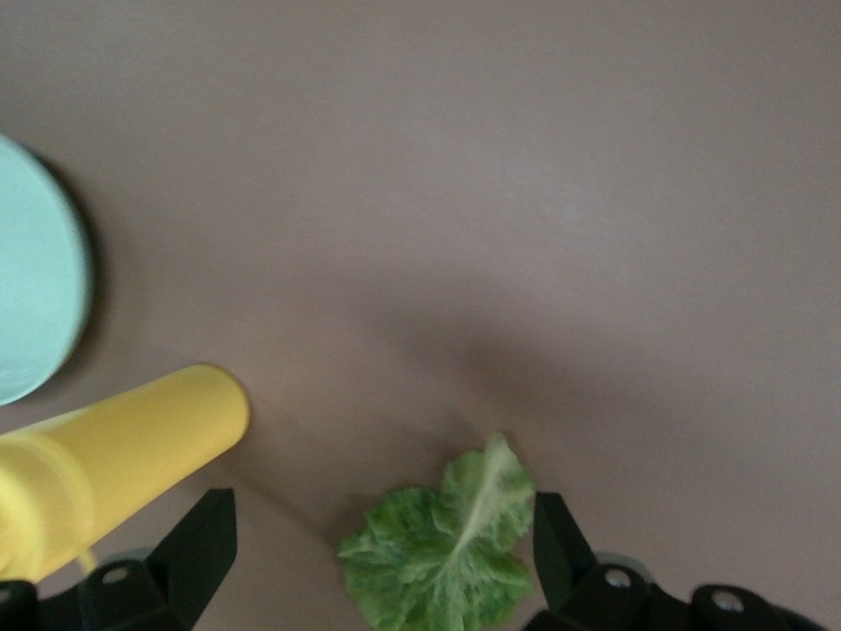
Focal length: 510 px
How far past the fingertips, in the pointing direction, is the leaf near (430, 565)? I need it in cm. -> 15.0
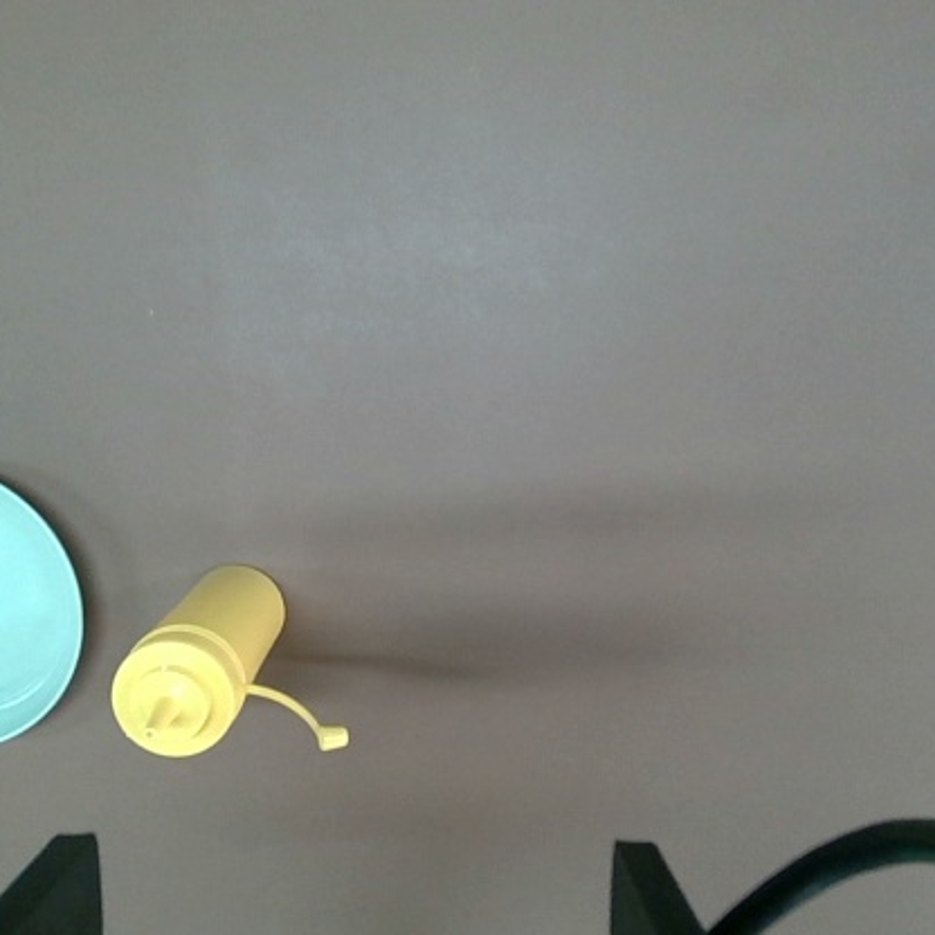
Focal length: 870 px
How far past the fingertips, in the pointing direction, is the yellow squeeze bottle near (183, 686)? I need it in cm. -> 25.8
